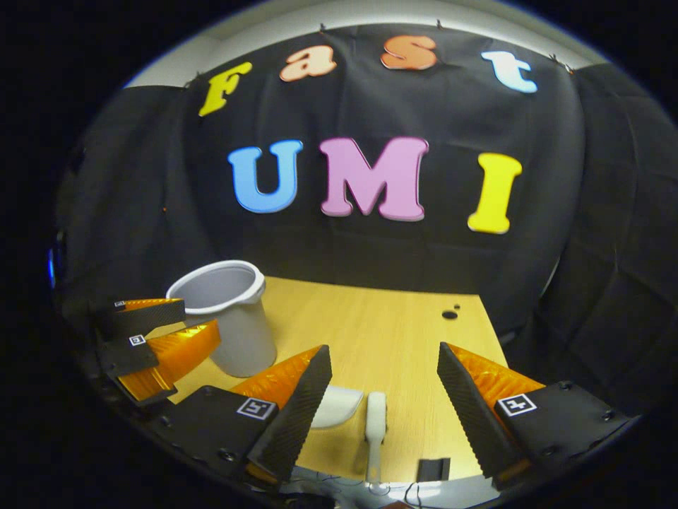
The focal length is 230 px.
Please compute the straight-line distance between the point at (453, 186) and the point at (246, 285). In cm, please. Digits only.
69.9
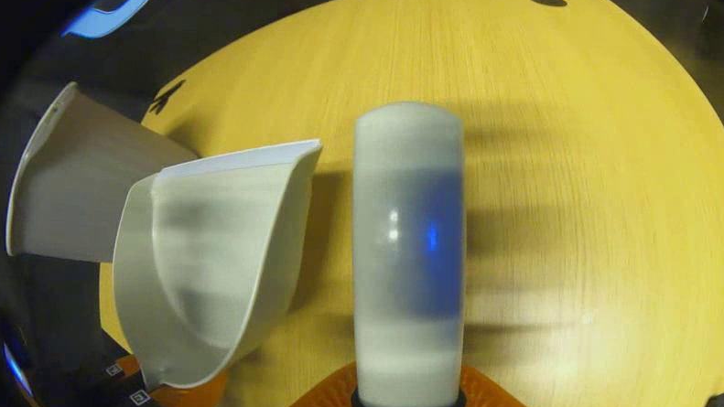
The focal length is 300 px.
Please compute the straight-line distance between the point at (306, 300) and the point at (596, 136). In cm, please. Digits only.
29.7
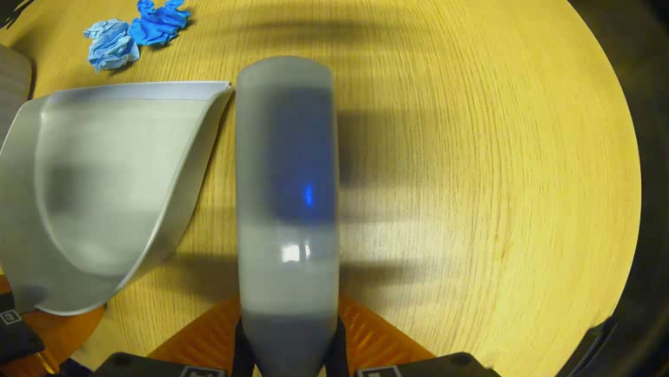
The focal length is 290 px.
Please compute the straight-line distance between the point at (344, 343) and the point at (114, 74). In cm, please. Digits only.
24.0
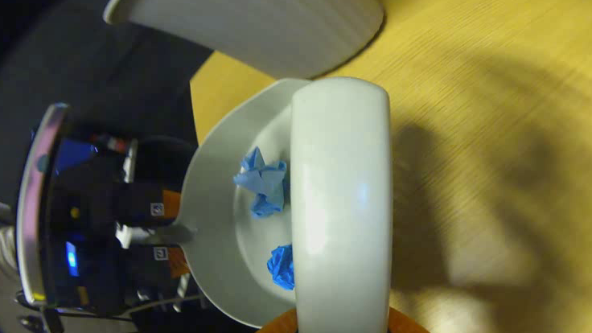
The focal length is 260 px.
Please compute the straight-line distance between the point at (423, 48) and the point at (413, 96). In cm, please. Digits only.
5.6
